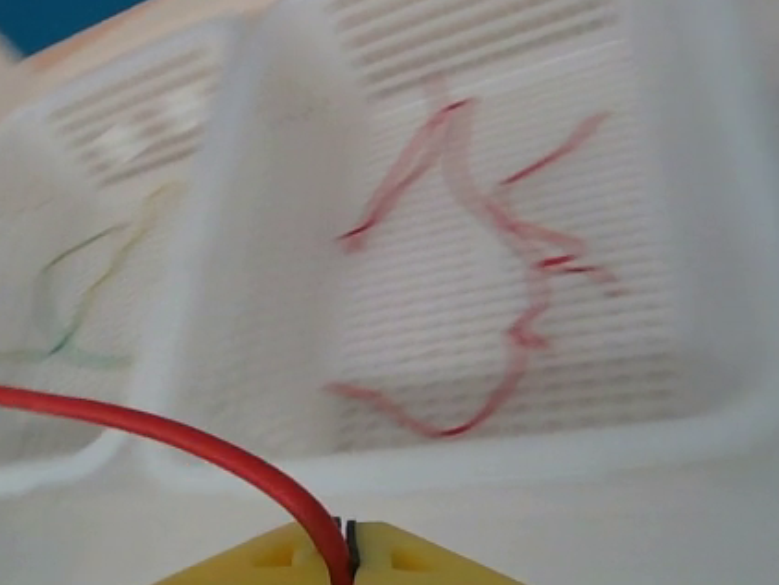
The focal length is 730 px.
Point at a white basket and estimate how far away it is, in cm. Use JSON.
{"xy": [569, 0], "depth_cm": 44.0}
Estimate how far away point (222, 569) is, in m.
0.077
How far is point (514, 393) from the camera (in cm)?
35.6
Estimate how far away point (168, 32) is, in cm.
56.0
